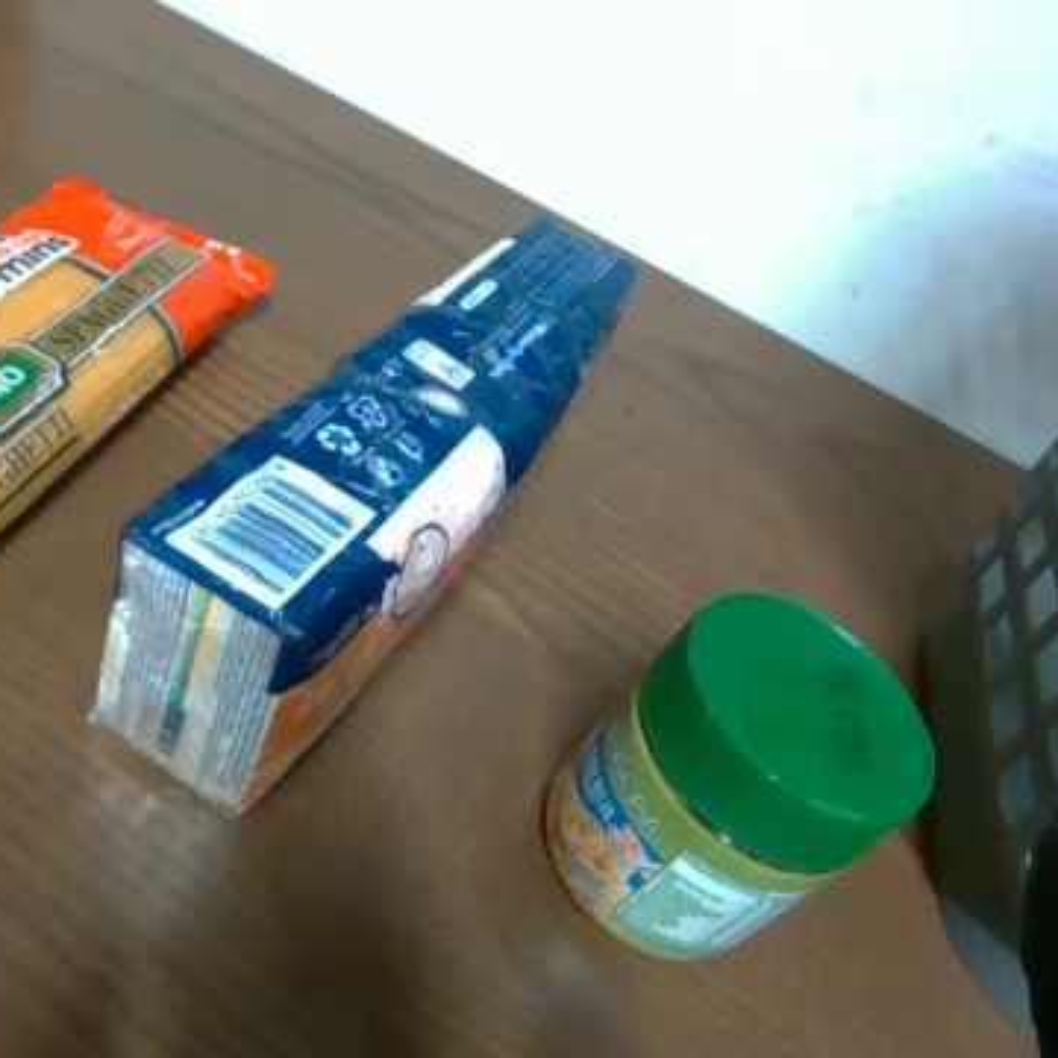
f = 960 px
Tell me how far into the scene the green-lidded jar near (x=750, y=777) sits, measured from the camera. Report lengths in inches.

The green-lidded jar near (x=750, y=777) sits about 8.3 in away.

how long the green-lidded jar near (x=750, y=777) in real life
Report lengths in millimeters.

About 100 mm, I think.

